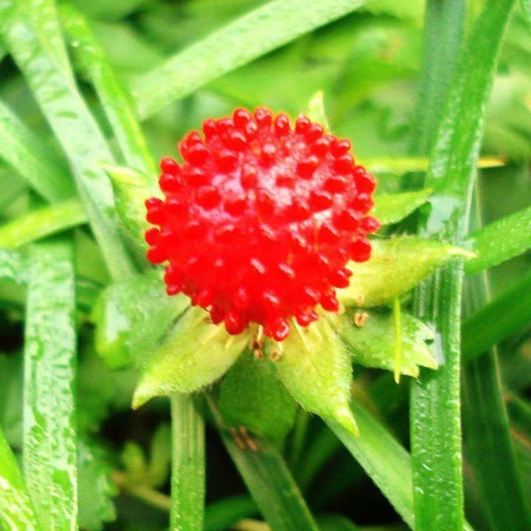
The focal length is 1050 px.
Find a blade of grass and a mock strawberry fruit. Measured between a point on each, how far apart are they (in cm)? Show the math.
Blade of grass: at (107, 90), depth ≈ 6.7 cm
Mock strawberry fruit: at (261, 220), depth ≈ 5.2 cm
Difference in the image plane ≈ 1.3 cm
Depth difference = 6.7 - 5.2 = 1.5 cm
Total distance = √(difference in the image plane² + depth difference²) = √(1.3² + 1.5²) = 2.0 cm
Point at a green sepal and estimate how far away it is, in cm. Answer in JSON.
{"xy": [395, 269], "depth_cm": 5.5}
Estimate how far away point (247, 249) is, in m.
0.052
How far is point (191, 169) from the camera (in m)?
0.054
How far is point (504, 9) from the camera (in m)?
0.061
